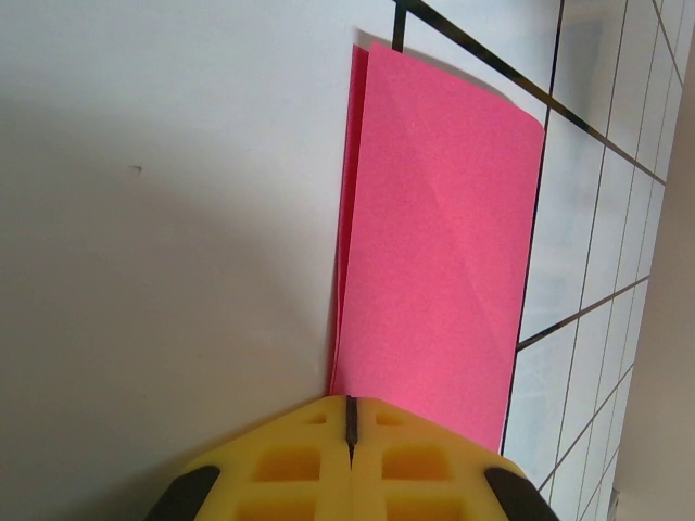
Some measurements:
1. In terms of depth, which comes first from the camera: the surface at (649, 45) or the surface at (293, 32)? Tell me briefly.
It looks like the surface at (293, 32) is nearer.
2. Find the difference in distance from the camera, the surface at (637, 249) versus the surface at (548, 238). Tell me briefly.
193 mm.
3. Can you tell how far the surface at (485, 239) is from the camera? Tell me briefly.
Around 137 mm.
